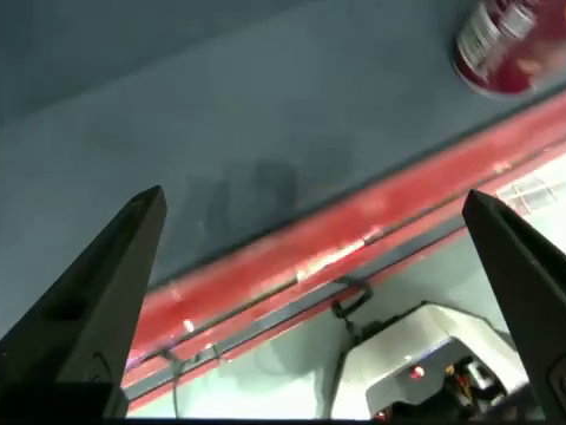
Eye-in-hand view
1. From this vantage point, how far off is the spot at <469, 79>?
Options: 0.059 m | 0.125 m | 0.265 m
0.265 m
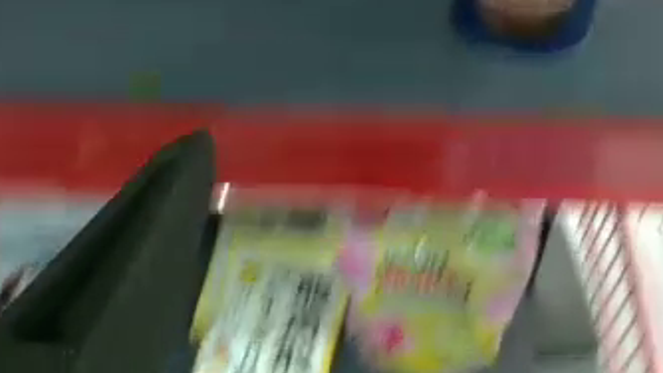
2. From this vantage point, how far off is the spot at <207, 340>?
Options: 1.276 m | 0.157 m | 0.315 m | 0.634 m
0.634 m
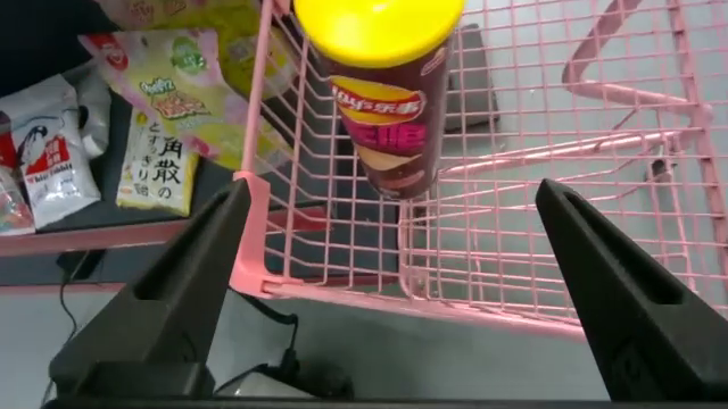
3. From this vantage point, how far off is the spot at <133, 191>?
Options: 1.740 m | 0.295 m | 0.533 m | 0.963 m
0.533 m
